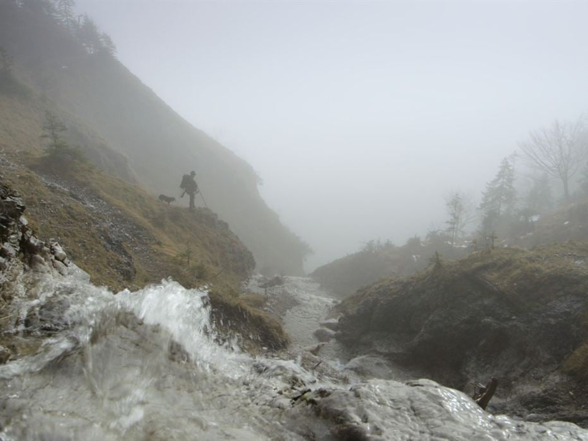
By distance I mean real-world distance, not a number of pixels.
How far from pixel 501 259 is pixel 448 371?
5675 millimetres

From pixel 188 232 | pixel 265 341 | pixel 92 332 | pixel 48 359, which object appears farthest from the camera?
pixel 188 232

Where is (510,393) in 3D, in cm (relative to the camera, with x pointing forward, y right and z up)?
(949, 646, -515)

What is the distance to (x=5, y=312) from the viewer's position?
16.8 feet

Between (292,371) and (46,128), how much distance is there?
2151 cm

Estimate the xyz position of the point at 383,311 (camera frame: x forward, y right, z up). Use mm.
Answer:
(16062, 4428, -4413)

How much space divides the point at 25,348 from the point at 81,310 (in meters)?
1.23

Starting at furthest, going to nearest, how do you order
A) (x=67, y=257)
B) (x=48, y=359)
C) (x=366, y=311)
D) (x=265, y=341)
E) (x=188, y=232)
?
1. (x=188, y=232)
2. (x=366, y=311)
3. (x=265, y=341)
4. (x=67, y=257)
5. (x=48, y=359)

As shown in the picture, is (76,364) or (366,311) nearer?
(76,364)

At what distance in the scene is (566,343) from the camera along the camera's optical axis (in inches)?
385

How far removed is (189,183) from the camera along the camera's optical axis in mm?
24232

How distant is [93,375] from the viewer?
4.83 meters

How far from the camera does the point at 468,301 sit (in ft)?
43.0

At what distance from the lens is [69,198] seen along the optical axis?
570 inches

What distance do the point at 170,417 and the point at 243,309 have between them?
786cm

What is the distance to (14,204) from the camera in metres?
6.39

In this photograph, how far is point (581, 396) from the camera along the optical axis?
7990 mm

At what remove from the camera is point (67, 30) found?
58.2 m

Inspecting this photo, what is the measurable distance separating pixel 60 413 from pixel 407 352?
12355mm

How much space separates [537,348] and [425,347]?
3.95m

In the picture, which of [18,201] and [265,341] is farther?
[265,341]

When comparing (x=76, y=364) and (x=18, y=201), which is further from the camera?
(x=18, y=201)

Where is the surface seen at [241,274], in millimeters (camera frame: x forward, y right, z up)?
(24643, -3633, -3913)
